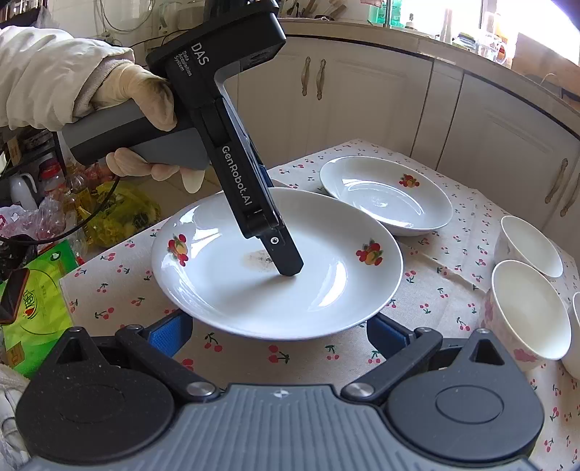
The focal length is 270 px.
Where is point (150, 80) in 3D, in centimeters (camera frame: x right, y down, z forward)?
(-8.6, -11.1, 13.8)

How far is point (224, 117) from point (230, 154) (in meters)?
0.023

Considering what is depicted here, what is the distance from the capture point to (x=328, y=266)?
179 mm

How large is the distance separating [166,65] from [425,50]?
2.170 ft

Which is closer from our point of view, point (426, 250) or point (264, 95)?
point (426, 250)

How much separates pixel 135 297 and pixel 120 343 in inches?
5.84

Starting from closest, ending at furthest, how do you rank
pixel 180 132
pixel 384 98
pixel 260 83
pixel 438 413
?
pixel 438 413
pixel 180 132
pixel 384 98
pixel 260 83

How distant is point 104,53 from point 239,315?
223 mm

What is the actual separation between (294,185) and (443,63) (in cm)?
56.8

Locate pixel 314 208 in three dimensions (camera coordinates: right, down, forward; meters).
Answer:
(0.026, -0.031, 0.210)

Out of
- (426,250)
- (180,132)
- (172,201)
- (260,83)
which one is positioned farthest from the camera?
(172,201)

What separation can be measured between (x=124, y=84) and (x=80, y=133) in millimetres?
57

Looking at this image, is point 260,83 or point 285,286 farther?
point 260,83

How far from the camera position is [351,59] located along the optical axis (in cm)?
64.0

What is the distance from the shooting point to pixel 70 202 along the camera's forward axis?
0.855m

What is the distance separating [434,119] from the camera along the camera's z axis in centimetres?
58.3

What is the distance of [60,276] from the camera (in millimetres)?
466

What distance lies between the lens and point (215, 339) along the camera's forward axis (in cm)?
18.7

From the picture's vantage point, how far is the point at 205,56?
12.2 centimetres

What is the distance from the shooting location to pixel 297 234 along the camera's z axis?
20.1cm

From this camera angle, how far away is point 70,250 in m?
0.537

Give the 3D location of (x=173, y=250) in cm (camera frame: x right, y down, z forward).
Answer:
(-6.6, 0.1, 15.7)
